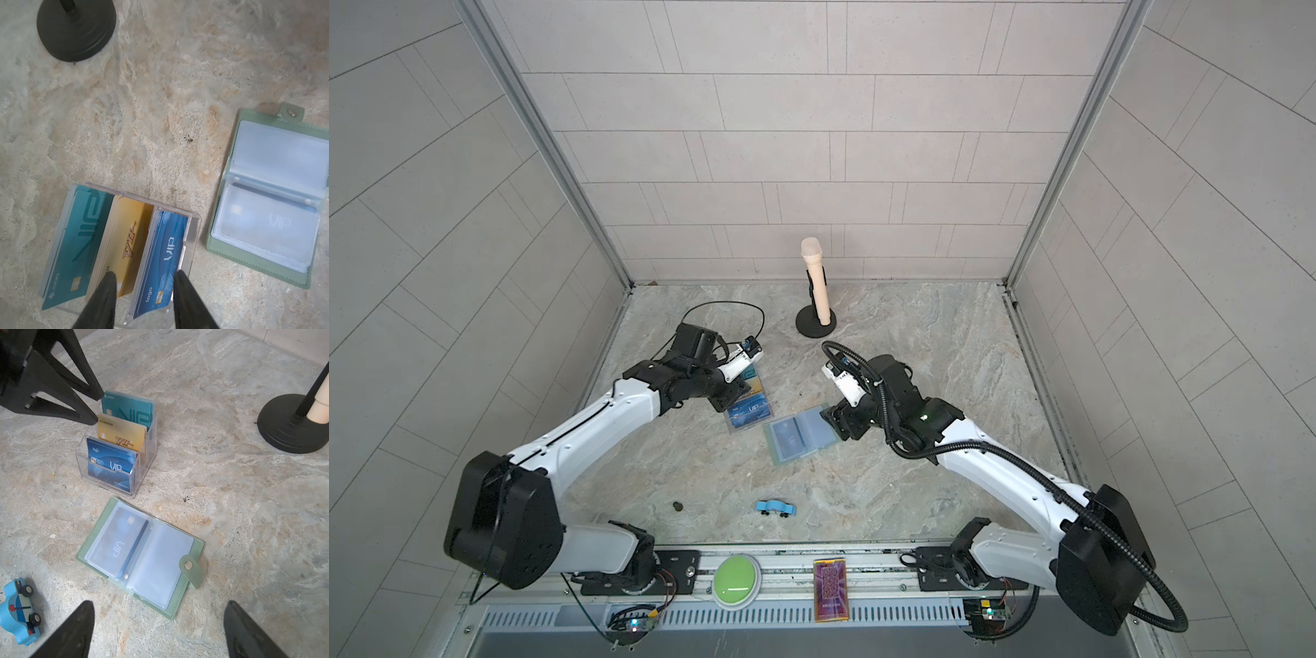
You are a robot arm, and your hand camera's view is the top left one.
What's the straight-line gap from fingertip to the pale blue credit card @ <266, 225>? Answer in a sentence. Distance is 16.0 cm.
